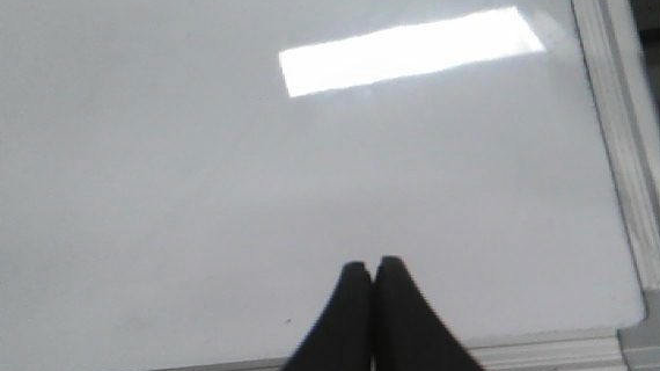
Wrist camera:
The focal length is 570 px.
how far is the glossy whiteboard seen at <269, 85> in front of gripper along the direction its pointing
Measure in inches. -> 5.0 in.
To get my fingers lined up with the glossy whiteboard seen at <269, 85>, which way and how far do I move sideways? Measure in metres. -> 0.042 m left.
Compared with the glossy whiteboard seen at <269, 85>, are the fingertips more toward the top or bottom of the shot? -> Bottom.
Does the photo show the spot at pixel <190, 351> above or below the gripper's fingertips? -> Below.
